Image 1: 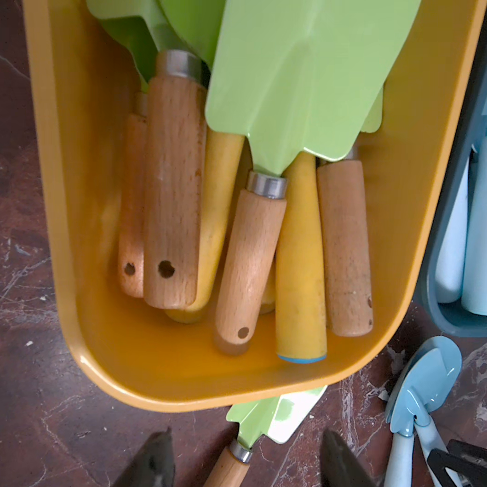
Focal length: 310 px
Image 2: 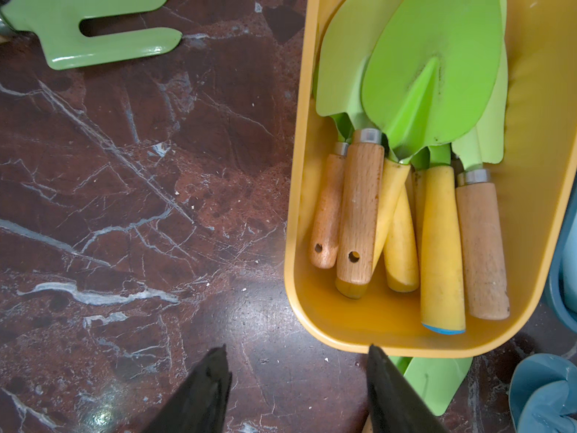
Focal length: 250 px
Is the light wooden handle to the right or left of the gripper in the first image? right
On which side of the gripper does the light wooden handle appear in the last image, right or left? right
